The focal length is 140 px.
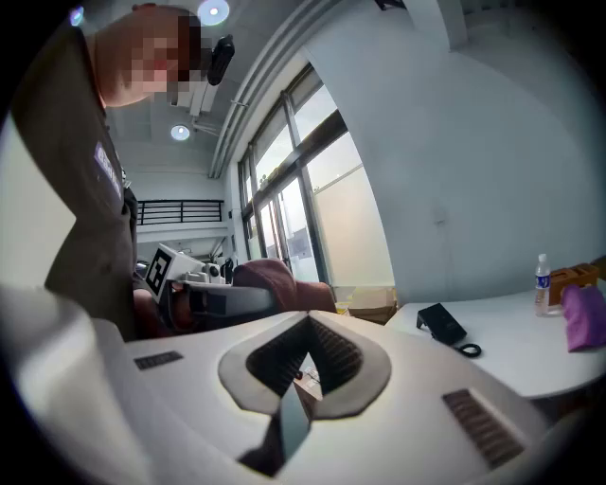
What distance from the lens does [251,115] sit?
2.453 m

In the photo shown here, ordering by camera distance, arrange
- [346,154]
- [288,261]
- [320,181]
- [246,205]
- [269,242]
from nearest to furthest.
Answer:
[346,154] < [320,181] < [288,261] < [269,242] < [246,205]

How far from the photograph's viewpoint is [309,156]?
5.653ft

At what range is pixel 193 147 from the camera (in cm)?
339.4

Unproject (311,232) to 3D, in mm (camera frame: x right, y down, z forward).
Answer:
(84, -109, 1793)

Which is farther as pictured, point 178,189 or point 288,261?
point 178,189

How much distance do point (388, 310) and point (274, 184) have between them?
2270mm

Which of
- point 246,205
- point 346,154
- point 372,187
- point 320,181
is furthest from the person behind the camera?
point 246,205

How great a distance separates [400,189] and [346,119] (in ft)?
2.615

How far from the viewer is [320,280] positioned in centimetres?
173.1

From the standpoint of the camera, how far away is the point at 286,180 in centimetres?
207.9

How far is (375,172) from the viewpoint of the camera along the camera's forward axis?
0.903 m

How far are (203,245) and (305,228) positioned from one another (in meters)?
3.823

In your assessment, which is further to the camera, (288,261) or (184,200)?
(184,200)

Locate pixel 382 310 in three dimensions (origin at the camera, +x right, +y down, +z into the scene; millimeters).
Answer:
(449, 400, 721)

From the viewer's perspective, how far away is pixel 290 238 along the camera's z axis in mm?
2159

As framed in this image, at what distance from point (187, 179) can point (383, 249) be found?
5.298m

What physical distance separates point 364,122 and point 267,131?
2.726 metres

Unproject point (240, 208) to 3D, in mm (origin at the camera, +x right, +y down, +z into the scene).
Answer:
(-1678, -855, 3548)

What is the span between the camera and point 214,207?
3913 mm

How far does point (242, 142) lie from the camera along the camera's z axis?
3.089m

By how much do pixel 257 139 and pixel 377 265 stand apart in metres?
3.825

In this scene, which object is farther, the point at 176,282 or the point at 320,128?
the point at 320,128
